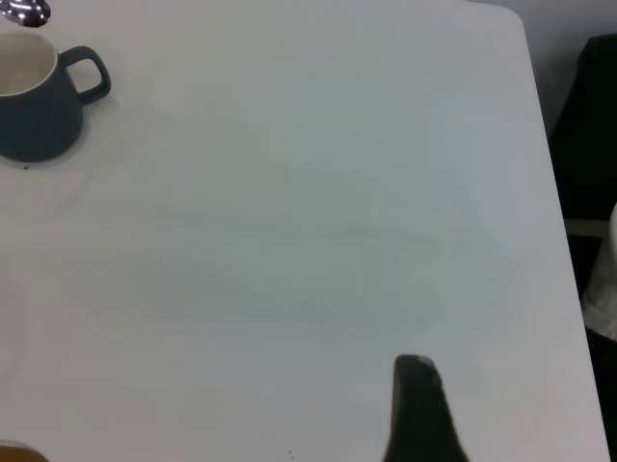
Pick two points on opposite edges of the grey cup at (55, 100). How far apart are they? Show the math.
Physical size ≈ 9.8 cm
Edge pixels: (55, 49), (55, 156)
Size in the image = 156 - 49 = 107 px
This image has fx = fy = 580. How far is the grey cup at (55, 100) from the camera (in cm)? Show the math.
Distance = focal length * physical size / size in the image = 580 * 9.8 / 107 = 53.1 cm
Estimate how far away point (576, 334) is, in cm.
50.4
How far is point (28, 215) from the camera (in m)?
0.51
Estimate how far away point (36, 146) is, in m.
0.53
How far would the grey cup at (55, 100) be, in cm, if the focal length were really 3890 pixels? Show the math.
Distance = focal length * physical size / size in the image = 3890 * 9.8 / 107 = 356.3 cm
